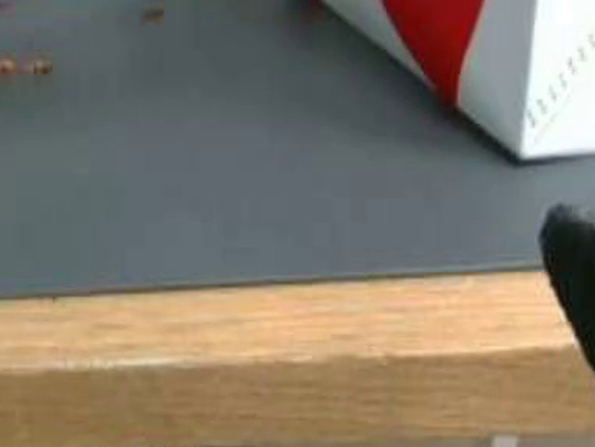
What distance is the spot at pixel (71, 254) from the camera at?
9.7 inches.
I want to know how far the spot at pixel (319, 30) is from the spot at pixel (0, 84).
7.4 inches.
Distance, the spot at pixel (167, 375) to the spot at pixel (71, 254)?
2.5 inches.
Let me know the depth of the spot at pixel (588, 265).
4.6 inches.
Is the spot at pixel (0, 84) nearer to the camera than the spot at pixel (167, 375), or the other way round?
The spot at pixel (167, 375).
how far is the spot at pixel (588, 265) from the spot at pixel (133, 285) in real life
5.8 inches.
